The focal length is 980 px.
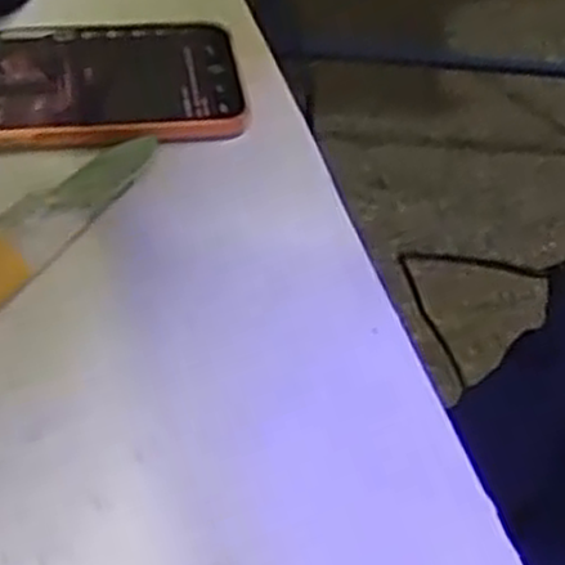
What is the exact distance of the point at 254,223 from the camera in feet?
1.337

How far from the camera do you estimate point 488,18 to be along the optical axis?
1738 mm

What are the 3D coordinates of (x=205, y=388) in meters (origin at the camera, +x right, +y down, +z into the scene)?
(-0.028, 0.039, 0.359)

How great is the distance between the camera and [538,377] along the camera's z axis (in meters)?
0.496

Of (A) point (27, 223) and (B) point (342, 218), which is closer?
(A) point (27, 223)

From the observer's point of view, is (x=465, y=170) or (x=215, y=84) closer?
(x=215, y=84)

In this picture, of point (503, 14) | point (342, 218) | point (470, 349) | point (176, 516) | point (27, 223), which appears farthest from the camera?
point (503, 14)

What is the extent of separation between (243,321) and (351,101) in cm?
118.2

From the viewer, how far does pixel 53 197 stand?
382mm

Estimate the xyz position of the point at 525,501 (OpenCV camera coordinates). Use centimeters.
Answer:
(10.9, 9.8, 44.2)

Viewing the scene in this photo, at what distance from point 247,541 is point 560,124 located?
1.323m

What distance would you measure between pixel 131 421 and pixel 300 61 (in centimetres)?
123.0

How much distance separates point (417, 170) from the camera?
1.495 metres

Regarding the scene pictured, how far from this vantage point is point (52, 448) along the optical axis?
0.336m

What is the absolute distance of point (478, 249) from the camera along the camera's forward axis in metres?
1.426

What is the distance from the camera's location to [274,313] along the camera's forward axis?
381 mm

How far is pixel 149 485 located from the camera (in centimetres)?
32.8

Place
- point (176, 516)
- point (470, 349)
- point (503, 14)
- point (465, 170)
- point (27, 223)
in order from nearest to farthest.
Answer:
point (176, 516) < point (27, 223) < point (470, 349) < point (465, 170) < point (503, 14)

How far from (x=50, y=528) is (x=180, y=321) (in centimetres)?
9.6

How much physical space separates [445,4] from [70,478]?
1563 mm

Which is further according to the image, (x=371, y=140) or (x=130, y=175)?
(x=371, y=140)

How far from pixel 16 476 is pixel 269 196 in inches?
6.27

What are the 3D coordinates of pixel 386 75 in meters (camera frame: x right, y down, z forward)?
(0.162, -0.323, 1.526)
